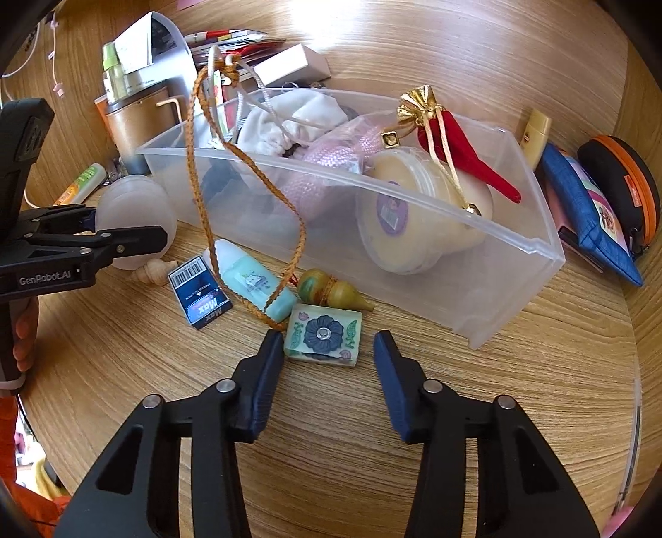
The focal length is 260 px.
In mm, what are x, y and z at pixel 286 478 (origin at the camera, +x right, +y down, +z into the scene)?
(-18, 91, 86)

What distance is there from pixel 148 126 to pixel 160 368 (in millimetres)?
276

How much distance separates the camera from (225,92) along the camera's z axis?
234mm

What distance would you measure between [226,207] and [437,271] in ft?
0.401

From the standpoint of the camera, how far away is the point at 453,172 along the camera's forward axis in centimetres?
10.6

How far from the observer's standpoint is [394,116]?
145 mm

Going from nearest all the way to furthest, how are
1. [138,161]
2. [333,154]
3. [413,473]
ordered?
1. [413,473]
2. [333,154]
3. [138,161]

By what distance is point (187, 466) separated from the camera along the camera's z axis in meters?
0.084

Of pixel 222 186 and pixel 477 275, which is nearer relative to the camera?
pixel 477 275

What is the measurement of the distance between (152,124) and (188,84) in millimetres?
66

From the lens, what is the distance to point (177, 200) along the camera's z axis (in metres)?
0.166

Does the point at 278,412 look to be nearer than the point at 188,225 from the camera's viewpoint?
Yes

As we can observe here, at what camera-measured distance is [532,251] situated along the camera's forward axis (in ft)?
0.220

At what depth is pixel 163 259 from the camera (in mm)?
166

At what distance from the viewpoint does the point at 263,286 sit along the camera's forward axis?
136 mm

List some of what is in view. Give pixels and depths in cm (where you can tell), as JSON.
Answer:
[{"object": "flower-painted tile", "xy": [323, 337], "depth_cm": 11.7}, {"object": "blue pouch", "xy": [588, 211]}, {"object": "mint tube", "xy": [253, 282], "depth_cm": 13.7}, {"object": "small shell", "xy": [151, 271], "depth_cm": 14.4}, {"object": "clear bin", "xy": [414, 195]}, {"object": "blue Max box", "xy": [201, 296], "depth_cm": 13.8}]

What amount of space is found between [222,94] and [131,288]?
9.67 inches

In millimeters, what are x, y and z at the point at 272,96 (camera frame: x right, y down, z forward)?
(-60, -194, 225)
